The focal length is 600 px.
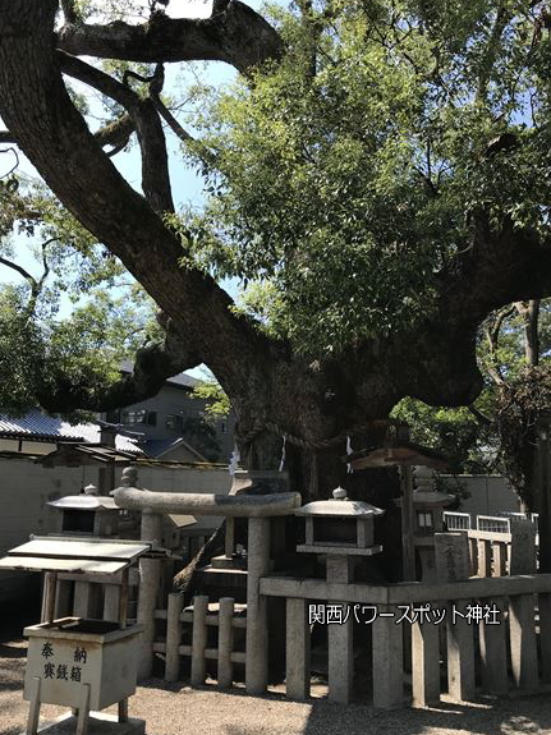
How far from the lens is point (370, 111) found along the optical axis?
22.4 feet

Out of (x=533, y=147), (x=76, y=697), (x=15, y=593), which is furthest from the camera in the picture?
(x=15, y=593)

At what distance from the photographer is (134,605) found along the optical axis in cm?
673

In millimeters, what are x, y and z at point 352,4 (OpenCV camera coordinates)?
(1026, -4849, 8103)

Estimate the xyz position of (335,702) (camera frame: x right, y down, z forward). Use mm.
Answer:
(520, 2896, 5188)

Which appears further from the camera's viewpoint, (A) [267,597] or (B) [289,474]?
(B) [289,474]

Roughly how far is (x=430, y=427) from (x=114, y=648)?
1576 cm

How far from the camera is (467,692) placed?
534 cm

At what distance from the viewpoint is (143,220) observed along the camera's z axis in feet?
24.7

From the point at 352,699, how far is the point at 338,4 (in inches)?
325

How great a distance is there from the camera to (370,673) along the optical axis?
6.00 m

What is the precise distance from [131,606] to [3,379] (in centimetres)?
487

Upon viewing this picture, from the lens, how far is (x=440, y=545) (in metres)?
5.69

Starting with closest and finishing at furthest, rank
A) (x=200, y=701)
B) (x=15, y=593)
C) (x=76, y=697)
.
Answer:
(x=76, y=697), (x=200, y=701), (x=15, y=593)

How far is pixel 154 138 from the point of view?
33.4 feet

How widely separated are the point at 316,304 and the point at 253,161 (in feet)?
6.35

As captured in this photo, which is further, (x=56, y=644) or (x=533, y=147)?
(x=533, y=147)

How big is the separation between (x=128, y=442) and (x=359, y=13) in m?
16.7

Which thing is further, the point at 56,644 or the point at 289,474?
the point at 289,474

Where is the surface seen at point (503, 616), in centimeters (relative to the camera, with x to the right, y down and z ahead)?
(219, 240, 576)

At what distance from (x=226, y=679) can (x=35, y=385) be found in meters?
6.24

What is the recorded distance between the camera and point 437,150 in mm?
7403

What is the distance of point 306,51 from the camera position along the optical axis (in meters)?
8.22
